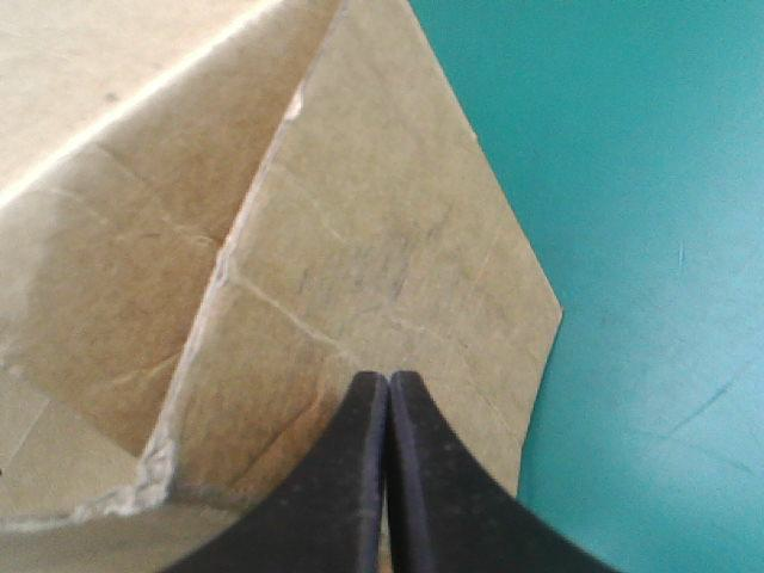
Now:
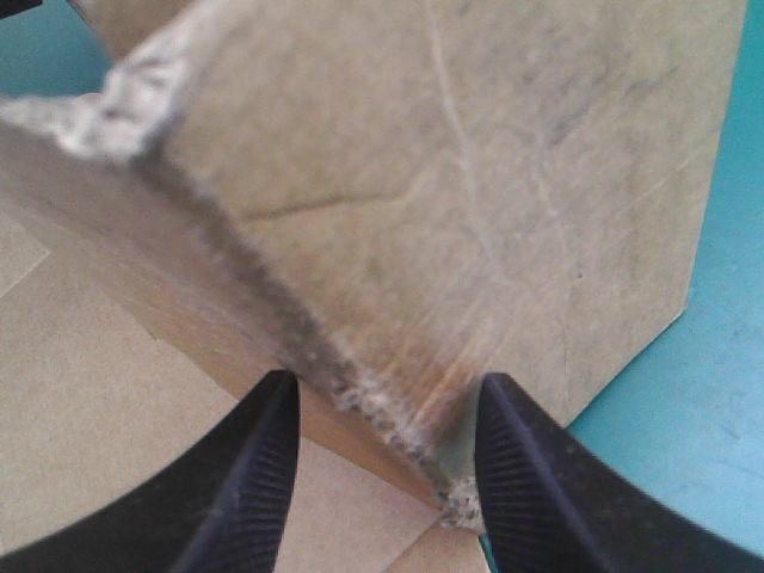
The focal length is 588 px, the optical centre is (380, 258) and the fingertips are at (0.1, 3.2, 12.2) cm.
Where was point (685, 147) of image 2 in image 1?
[489, 230]
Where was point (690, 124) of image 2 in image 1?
[484, 219]
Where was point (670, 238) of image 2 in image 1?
[517, 281]
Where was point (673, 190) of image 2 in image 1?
[499, 256]
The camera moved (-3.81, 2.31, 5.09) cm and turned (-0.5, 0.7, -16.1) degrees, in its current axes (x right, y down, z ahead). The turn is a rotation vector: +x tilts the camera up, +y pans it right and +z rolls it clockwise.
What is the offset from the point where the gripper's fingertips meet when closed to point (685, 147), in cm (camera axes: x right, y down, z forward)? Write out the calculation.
Same point in image 1: (489, 230)
Lens distortion: small
Corrected for the turn = (489, 230) rotated by (0.5, -0.7, 16.1) degrees = (486, 255)
Shift in x = 486 − 685 = -199 px
Pixels from centre = 486 − 380 = 106 px
Depth = (focal length × move right − pixels from centre × move ahead) / shift = (588 × (-3.81) − 106 × 5.09) / (-199) = (-2240.28 − 539.54) / (-199) = -2779.82 / (-199) = 14.0 cm
Right of the camera = (x − centre x) × depth / focal length = (685 − 380) × 14.0 / 588 = 7.3 cm
Down from the camera = (y − centre y) × depth / focal length = (147 − 258) × 14.0 / 588 = -2.6 cm
From the fingertips = (right, down, depth) − fingertips = (7.3, -2.6, 14.0) − (0.1, 3.2, 12.2) = (7.2, -5.8, 1.8) cm
Is that point where the fingertips would close? no
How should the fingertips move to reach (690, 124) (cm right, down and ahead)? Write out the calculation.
Same point in image 1: (484, 219)
Lens distortion: small
Corrected for the turn = (484, 219) rotated by (0.5, -0.7, 16.1) degrees = (484, 243)
Shift in x = 484 − 690 = -206 px
Pixels from centre = 484 − 380 = 104 px
Depth = (focal length × move right − pixels from centre × move ahead) / shift = (588 × (-3.81) − 104 × 5.09) / (-206) = (-2240.28 − 529.36) / (-206) = -2769.64 / (-206) = 13.4 cm
Right of the camera = (x − centre x) × depth / focal length = (690 − 380) × 13.4 / 588 = 7.1 cm
Down from the camera = (y − centre y) × depth / focal length = (124 − 258) × 13.4 / 588 = -3.1 cm
From the fingertips = (right, down, depth) − fingertips = (7.1, -3.1, 13.4) − (0.1, 3.2, 12.2) = (7.0, -6.3, 1.2) cm
Is that point where the fingertips would close? no
